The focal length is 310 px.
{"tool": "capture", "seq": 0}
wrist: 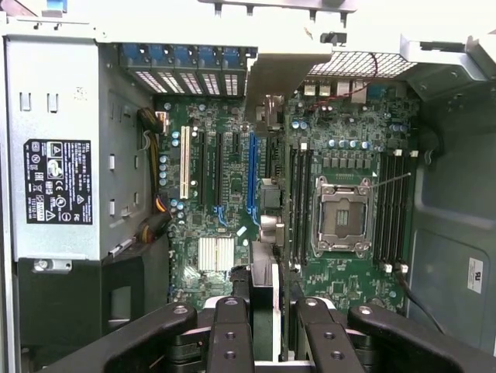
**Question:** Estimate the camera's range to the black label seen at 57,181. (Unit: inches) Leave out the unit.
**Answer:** 9.0

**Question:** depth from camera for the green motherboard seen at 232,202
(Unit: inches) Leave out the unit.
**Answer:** 14.9

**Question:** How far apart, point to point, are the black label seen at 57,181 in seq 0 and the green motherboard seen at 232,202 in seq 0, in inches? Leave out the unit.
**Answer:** 7.8

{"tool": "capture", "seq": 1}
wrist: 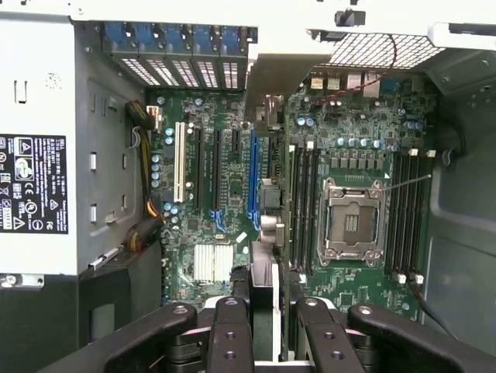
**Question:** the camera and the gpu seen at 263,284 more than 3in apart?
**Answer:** yep

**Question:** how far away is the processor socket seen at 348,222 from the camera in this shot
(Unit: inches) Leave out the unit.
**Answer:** 13.7

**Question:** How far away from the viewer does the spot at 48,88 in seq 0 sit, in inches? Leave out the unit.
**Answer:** 8.8

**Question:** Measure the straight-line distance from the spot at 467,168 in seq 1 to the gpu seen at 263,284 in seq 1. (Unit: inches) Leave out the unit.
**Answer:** 11.2

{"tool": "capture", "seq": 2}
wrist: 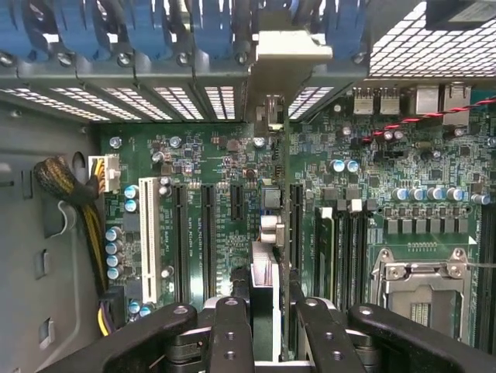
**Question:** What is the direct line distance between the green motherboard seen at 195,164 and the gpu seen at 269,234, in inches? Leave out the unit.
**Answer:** 3.9

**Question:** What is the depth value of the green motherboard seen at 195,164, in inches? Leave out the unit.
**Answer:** 8.5

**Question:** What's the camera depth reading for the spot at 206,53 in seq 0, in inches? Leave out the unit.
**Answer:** 9.8

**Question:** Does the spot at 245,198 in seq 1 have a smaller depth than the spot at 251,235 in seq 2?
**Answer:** nope

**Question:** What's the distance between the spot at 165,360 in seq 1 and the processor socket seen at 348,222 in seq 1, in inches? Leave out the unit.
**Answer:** 11.5

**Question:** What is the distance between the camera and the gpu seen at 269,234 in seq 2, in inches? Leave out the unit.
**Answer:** 5.4

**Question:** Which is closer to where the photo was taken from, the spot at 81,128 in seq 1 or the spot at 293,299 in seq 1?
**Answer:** spot at 293,299 in seq 1

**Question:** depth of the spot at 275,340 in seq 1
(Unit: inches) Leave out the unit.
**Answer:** 4.6

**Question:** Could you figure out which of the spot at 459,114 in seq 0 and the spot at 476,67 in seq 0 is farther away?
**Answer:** spot at 459,114 in seq 0

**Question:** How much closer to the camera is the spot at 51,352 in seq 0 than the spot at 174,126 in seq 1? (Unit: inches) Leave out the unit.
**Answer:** 3.7

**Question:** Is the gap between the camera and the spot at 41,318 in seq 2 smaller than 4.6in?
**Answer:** nope

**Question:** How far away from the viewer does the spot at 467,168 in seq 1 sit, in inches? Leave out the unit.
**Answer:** 11.9

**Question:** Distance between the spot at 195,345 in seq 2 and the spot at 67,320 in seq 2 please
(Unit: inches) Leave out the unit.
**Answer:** 5.1

